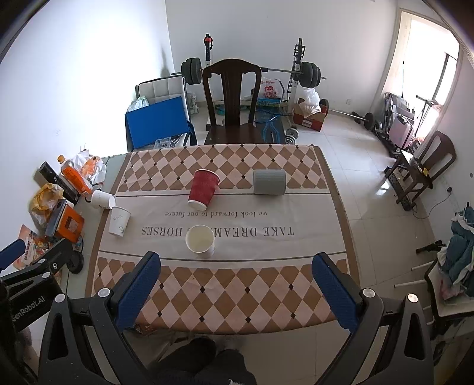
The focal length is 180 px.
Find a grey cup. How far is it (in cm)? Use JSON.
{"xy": [269, 182], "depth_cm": 54.8}
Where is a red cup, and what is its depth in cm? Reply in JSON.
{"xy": [204, 189], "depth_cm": 54.2}
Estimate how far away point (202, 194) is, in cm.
53.7
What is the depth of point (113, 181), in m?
0.651
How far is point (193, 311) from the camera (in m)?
0.408
